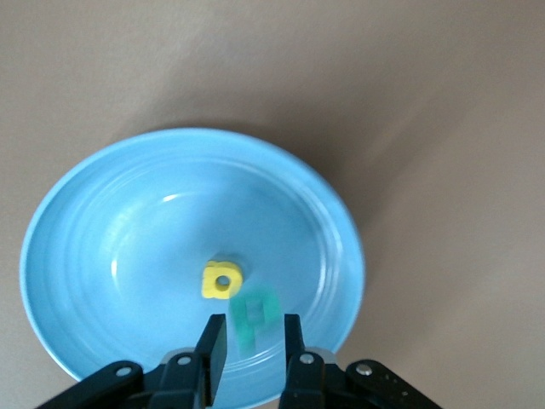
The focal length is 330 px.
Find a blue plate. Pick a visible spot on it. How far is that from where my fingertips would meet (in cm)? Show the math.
Where the fingertips would meet: at (254, 333), depth ~ 16.4 cm
Blue plate: at (123, 236), depth ~ 19.7 cm
Forward = object depth - fingertip depth = 19.7 - 16.4 = 3.3 cm
Right of the fingertips ~ -8.0 cm
Down from the fingertips ~ -4.5 cm
Distance = sqrt(forward**2 + right**2 + down**2) = sqrt(3.3**2 + (-8.0)**2 + (-4.5)**2) = 9.8 cm
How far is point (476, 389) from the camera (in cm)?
28.9
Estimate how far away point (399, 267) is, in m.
0.234
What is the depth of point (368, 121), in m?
0.196
